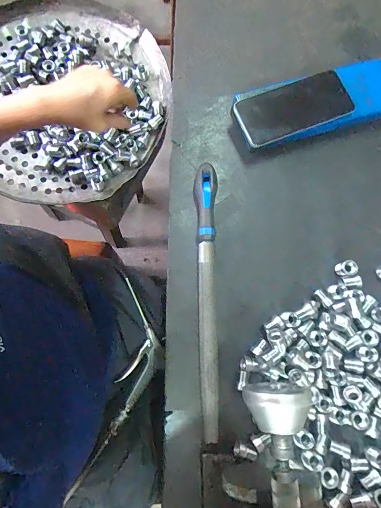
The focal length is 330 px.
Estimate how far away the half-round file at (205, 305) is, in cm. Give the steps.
Opposite edges: (204, 164), (207, 445)
Physical size across the line of sight ≈ 37.6 cm
Size in pixels = √((207 - 204)² + (445 - 164)²) = 281 px
Distance = focal length · physical size / size in pixels = 330 · 37.6 / 281 = 44.2 cm
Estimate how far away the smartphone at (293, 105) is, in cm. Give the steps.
Opposite edges: (238, 125), (349, 94)
Physical size across the line of sight ≈ 16.9 cm
Size in pixels = √((349 - 238)² + (125 - 94)²) = 115 px
Distance = focal length · physical size / size in pixels = 330 · 16.9 / 115 = 48.5 cm
